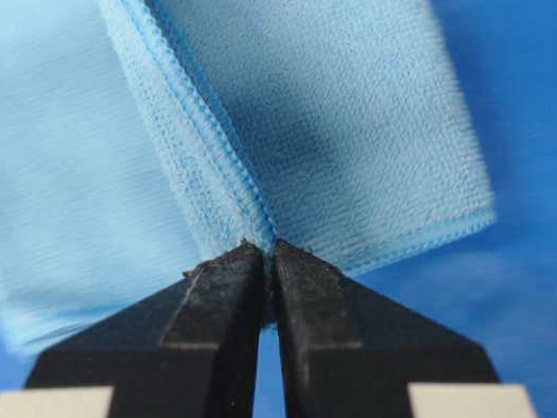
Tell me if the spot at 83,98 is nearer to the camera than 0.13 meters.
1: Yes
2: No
2
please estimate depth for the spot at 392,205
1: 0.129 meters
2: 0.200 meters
2
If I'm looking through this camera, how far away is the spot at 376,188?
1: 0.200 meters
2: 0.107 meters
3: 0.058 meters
1
